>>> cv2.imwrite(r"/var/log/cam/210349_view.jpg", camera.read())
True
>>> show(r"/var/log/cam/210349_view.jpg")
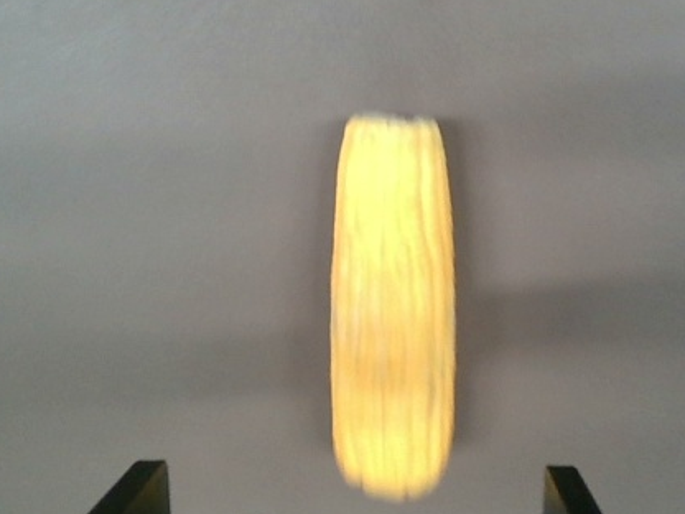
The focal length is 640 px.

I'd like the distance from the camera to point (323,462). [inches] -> That's 12.3in.
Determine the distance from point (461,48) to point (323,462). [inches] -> Approximately 7.9in.
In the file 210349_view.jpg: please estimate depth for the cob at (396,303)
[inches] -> Its depth is about 9.3in.
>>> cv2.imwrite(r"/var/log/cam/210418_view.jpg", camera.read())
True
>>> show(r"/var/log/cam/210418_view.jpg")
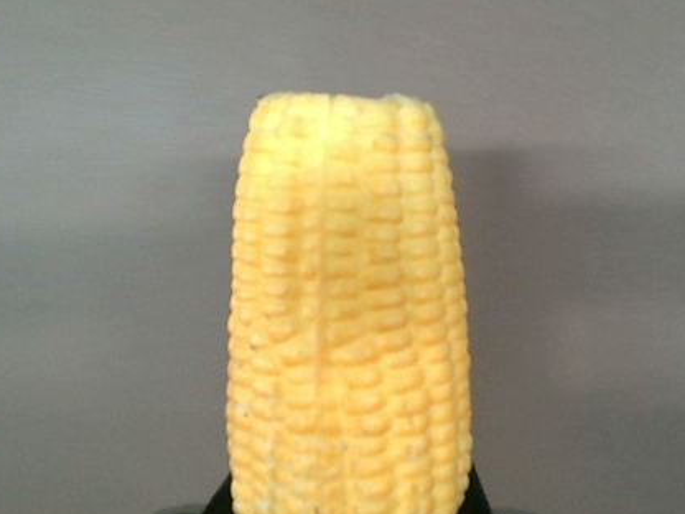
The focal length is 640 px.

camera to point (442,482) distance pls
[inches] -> 4.7in from the camera.
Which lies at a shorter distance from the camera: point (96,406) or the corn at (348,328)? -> The corn at (348,328) is closer.
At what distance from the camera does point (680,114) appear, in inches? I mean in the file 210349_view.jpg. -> 9.3in from the camera.
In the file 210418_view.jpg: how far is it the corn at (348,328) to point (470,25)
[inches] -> roughly 4.3in
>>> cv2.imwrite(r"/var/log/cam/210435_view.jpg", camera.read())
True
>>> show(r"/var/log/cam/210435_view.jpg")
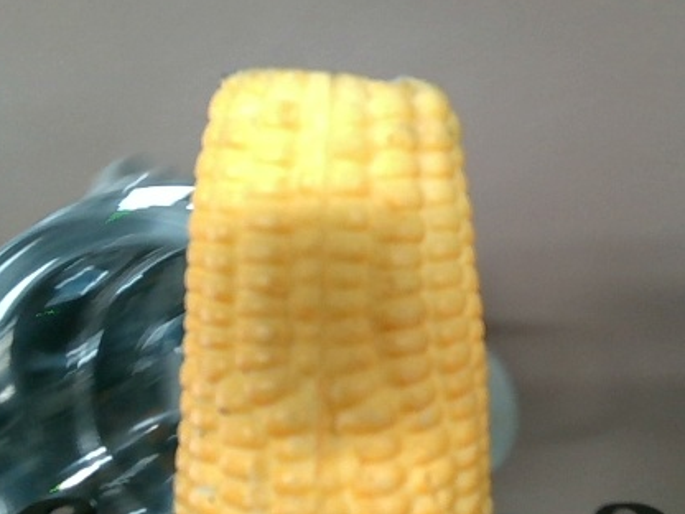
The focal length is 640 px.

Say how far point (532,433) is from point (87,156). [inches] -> It's about 13.0in.
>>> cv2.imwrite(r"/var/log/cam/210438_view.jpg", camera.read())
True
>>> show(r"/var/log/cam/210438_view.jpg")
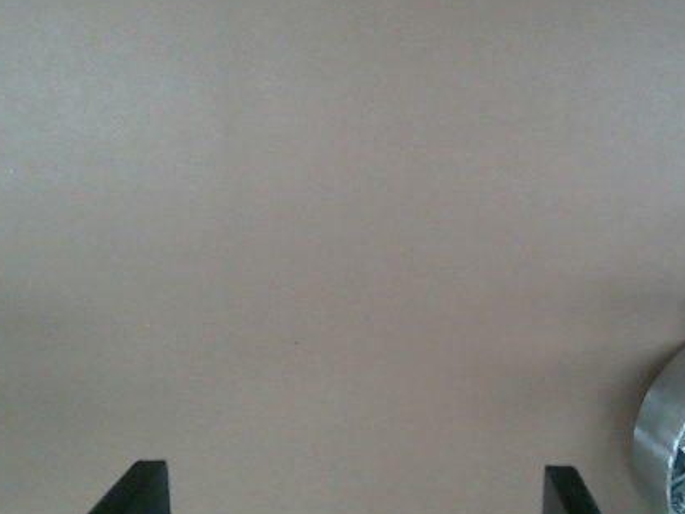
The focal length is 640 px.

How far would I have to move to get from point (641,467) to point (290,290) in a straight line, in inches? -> Approximately 14.0in.
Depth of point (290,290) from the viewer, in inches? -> 22.5in from the camera.
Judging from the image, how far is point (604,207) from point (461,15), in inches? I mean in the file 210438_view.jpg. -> Somewhere around 8.1in.
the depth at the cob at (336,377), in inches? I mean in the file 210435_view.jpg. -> Close to 3.8in.
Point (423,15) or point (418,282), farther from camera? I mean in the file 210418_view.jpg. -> Point (423,15) lies farther out.
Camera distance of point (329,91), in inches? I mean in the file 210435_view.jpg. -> Depth: 4.2in.
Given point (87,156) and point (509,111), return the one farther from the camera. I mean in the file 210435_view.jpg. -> Point (87,156), I'd say.
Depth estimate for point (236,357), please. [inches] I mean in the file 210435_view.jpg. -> 3.8in.
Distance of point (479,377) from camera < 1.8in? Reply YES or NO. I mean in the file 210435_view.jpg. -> NO
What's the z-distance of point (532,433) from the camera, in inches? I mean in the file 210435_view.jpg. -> Approximately 14.7in.
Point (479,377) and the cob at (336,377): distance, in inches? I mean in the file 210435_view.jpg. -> Estimated: 1.1in.
